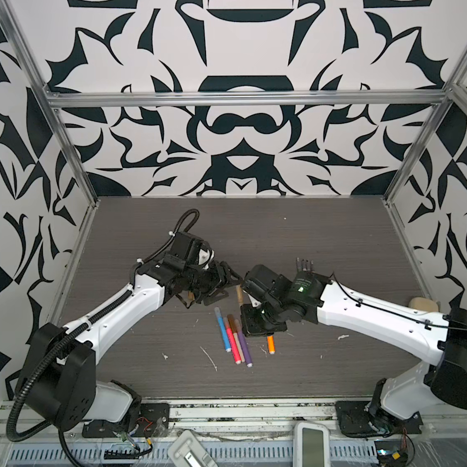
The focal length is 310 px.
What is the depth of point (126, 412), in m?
0.646
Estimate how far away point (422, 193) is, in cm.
107.7
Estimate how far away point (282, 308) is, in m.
0.563
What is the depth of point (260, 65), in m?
0.891
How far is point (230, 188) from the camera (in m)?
1.248
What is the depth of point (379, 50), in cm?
86.4
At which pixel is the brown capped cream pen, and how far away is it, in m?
(231, 318), 0.916 m
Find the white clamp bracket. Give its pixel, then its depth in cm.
(186, 451), 69.2 cm
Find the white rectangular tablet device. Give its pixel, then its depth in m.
(311, 444), 0.682 m
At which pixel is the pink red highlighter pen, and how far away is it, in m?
(235, 352), 0.848 m
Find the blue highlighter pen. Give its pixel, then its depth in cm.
(227, 347), 85.7 cm
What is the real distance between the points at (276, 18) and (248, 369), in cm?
91.3
